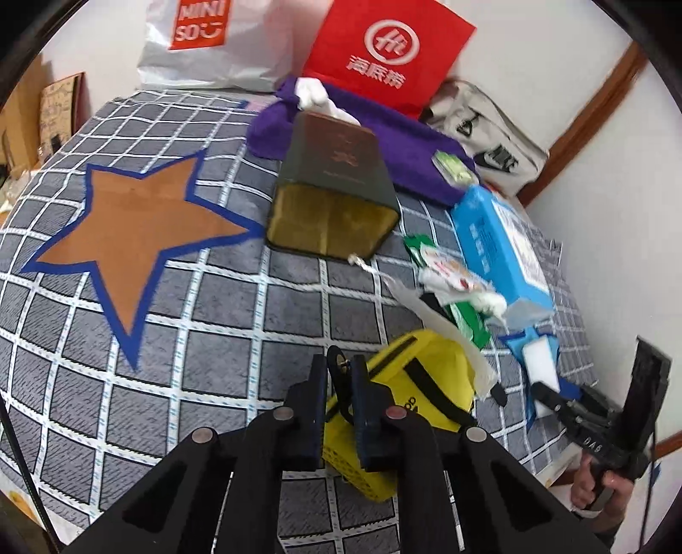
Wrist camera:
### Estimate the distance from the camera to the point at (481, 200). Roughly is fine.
About 250 mm

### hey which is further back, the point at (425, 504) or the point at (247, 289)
The point at (247, 289)

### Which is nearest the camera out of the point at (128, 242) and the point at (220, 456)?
The point at (220, 456)

